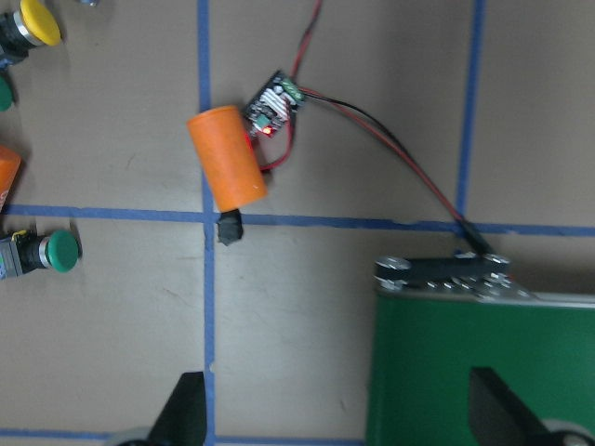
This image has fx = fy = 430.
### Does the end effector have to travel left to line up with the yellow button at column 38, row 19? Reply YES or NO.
YES.

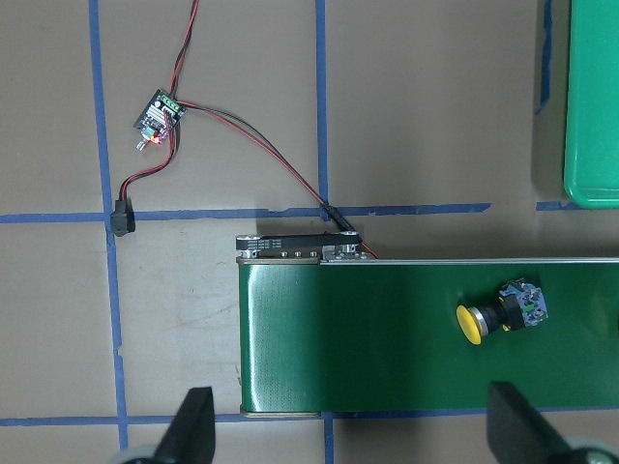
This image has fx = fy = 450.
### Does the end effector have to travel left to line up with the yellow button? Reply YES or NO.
NO.

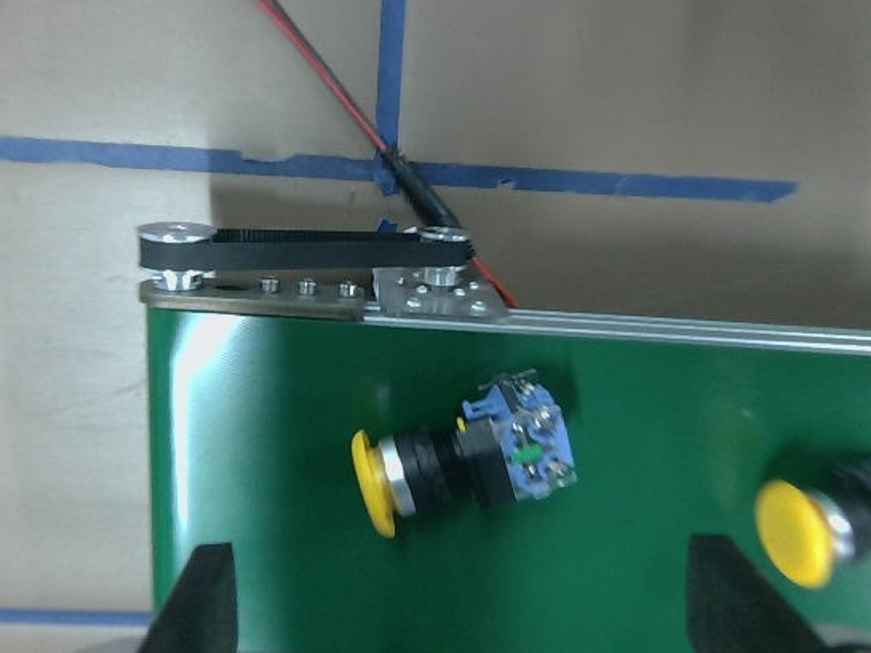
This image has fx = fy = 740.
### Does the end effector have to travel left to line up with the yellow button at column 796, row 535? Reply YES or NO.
NO.

